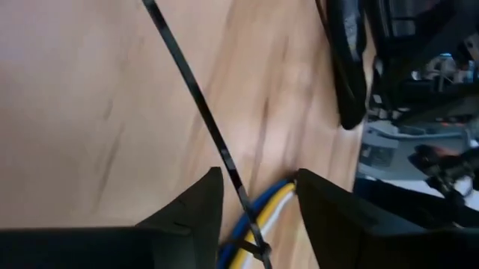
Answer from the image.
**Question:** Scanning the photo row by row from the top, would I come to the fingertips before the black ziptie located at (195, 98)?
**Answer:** no

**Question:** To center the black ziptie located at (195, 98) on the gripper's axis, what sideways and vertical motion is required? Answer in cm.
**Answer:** 3.4 left, then 3.1 up

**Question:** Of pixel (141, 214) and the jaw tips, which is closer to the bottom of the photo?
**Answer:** pixel (141, 214)

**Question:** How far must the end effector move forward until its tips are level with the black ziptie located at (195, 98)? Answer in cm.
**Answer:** 2.8

